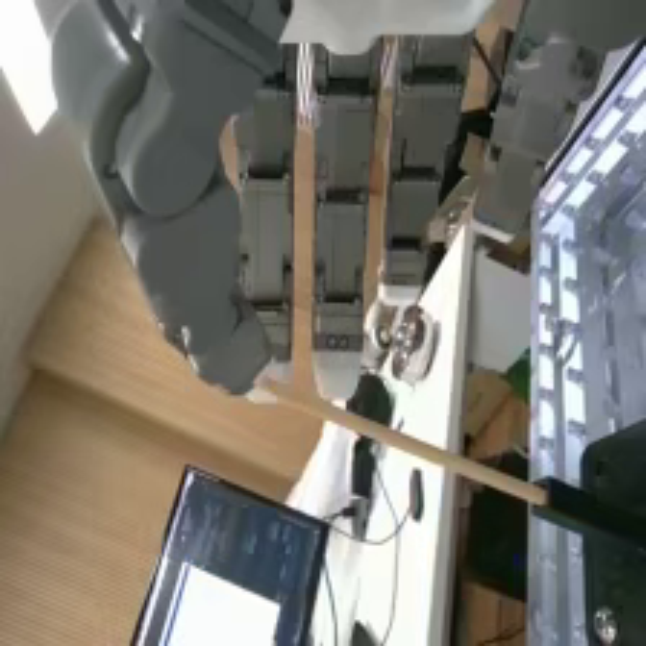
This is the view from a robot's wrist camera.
Camera distance of the point at (44, 604)?

approx. 6.9 ft

Is the point at (160, 431) out past 4 ft from the camera?

yes

camera to the point at (209, 422) distance pls

approx. 8.2 ft

Tell me the distance from the viewpoint to the point at (483, 73).

approx. 8.1 ft

How much distance lies between the point at (44, 604) and the point at (483, 73), point to point?

approx. 11.2 ft

Tell me how far into the scene the point at (67, 618) sits, measured from the camera.

approx. 6.9 ft

From the point at (209, 422), how far is the point at (160, 431)?

approx. 1.1 ft

